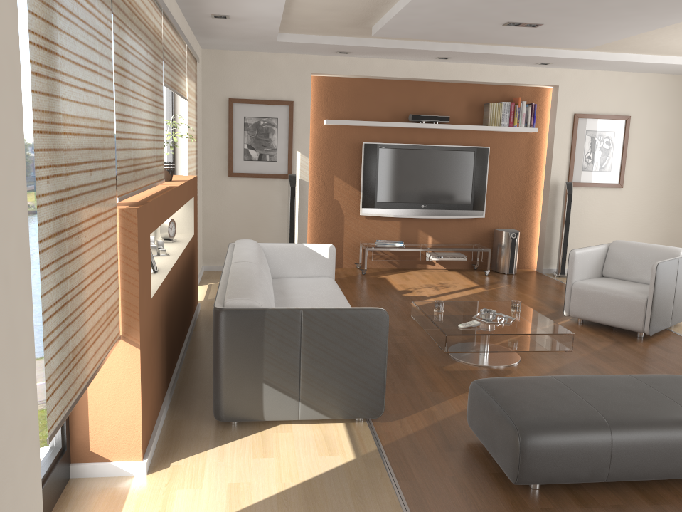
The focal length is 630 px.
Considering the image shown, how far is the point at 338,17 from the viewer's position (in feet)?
17.9

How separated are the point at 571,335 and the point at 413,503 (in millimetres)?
2100

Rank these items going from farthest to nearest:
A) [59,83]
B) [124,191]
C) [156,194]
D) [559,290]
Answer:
[559,290] → [156,194] → [124,191] → [59,83]

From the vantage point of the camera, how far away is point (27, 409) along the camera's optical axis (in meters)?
1.66

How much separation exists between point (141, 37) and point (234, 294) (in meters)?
1.38

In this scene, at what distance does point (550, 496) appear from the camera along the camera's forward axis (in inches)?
109

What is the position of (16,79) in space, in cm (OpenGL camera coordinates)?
(-80, 43, -155)

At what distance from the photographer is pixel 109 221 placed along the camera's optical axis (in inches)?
98.7

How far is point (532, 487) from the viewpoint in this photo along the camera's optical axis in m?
2.84

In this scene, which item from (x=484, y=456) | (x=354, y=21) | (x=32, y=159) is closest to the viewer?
(x=32, y=159)

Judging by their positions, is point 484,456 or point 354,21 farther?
point 354,21

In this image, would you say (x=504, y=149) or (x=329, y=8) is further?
(x=504, y=149)

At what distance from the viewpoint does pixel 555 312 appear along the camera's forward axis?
6.02m

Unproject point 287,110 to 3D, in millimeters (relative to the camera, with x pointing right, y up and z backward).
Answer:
(-612, 1671, -7233)

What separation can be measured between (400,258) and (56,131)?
610 cm

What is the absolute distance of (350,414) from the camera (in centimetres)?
338

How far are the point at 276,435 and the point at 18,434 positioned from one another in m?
1.82

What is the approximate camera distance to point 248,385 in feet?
10.7

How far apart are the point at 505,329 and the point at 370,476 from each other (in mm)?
1796

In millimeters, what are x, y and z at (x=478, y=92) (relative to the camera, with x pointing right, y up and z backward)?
(1687, 2001, -7758)

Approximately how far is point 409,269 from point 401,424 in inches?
181

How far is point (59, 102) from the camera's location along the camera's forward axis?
6.04ft

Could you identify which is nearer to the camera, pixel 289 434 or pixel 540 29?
pixel 289 434
